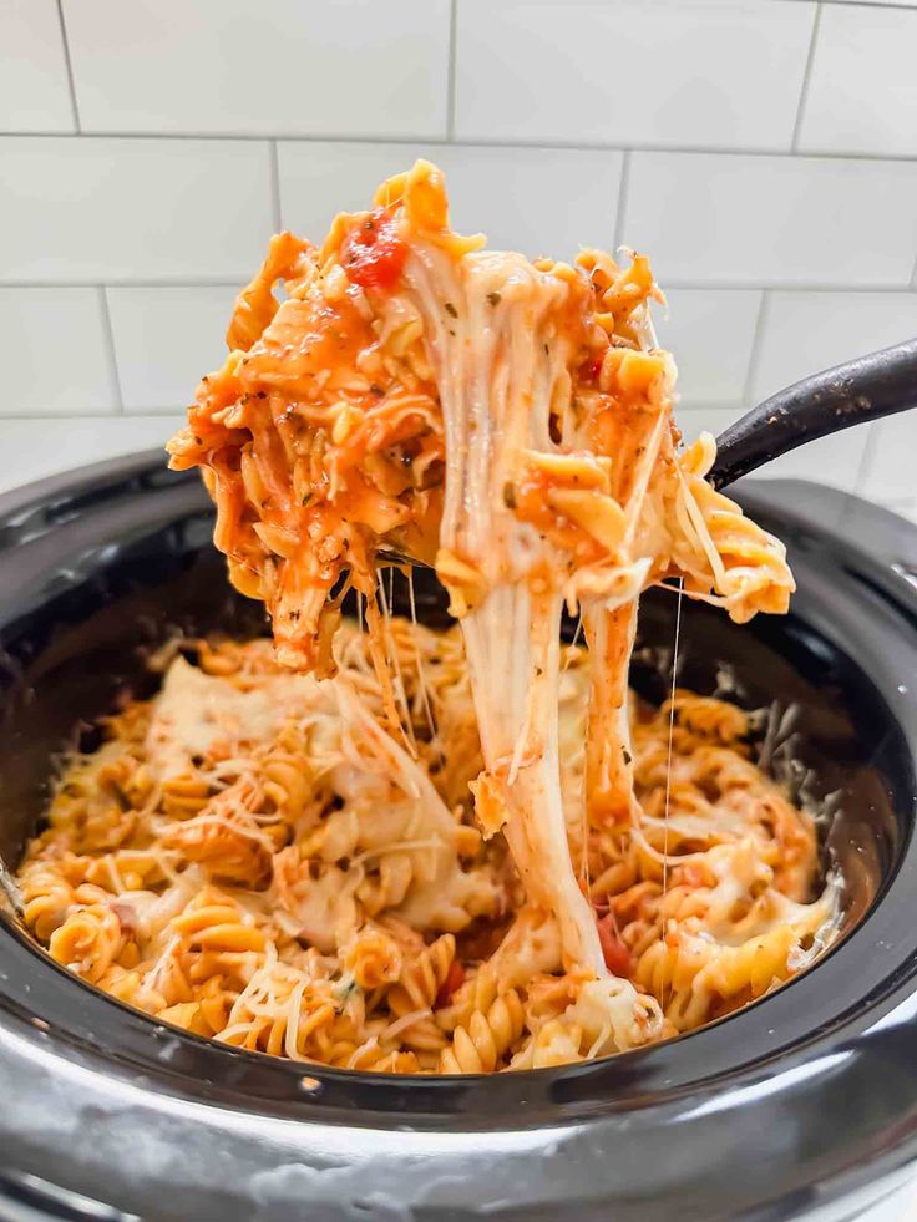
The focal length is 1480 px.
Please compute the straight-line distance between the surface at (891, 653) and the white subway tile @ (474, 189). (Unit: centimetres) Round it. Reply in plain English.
The distance separating the surface at (891, 653) and the white subway tile @ (474, 189) is roughly 34 centimetres.
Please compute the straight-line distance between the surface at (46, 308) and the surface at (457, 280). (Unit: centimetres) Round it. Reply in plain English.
The distance separating the surface at (46, 308) and the surface at (457, 280) is roughly 38 centimetres.
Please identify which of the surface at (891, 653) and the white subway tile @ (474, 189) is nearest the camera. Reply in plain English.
The nearer to the camera, of the surface at (891, 653) and the white subway tile @ (474, 189), is the surface at (891, 653).
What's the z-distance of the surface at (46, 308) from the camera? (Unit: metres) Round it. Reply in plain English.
The surface at (46, 308) has a depth from the camera of 0.79 metres.
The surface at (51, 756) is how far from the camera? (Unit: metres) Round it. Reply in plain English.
Looking through the camera, the surface at (51, 756) is about 0.64 metres away.
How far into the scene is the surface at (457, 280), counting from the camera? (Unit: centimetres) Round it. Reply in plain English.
From the lens, the surface at (457, 280) is about 49 centimetres away.
